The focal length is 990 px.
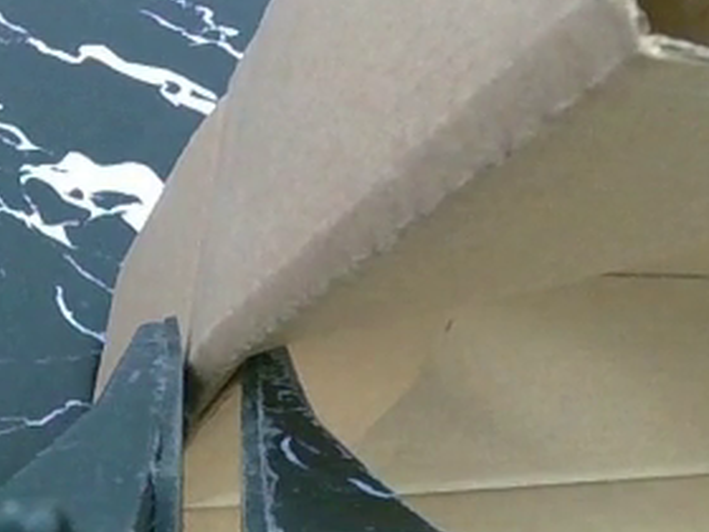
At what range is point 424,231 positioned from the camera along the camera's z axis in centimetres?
9.4

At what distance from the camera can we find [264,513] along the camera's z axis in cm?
8.4

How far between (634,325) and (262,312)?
183mm

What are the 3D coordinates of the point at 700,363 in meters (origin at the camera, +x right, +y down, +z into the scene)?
(0.092, 0.026, 0.279)

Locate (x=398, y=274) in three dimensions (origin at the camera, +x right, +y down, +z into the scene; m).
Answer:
(0.005, 0.001, 0.109)

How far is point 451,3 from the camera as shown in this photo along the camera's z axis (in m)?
0.087

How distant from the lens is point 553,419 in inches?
10.13

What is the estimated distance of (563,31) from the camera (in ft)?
0.226

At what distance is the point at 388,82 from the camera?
9.5cm

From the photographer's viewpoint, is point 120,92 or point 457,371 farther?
point 120,92

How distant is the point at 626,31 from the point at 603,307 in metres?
0.222

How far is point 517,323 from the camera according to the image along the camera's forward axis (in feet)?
0.881

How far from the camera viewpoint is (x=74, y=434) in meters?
0.100

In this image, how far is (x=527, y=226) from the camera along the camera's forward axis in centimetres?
10.1

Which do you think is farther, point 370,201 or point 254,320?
point 254,320

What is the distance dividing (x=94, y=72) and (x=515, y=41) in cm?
24.8

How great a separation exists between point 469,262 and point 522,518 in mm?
146

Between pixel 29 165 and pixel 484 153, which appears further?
pixel 29 165

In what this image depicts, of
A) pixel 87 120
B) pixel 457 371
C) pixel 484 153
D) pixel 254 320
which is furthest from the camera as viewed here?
pixel 87 120

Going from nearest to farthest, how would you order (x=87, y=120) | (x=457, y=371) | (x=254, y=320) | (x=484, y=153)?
(x=484, y=153) → (x=254, y=320) → (x=457, y=371) → (x=87, y=120)

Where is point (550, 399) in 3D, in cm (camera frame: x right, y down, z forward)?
(4.9, 3.4, 26.0)

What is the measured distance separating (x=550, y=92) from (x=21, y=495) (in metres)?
0.056

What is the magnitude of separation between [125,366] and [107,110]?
0.594 ft
